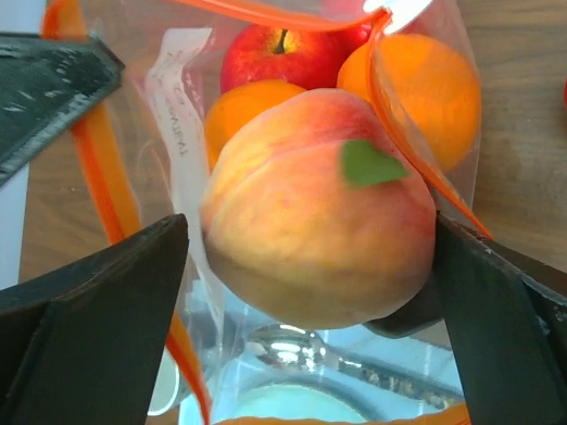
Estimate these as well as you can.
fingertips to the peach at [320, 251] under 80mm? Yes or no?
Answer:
yes
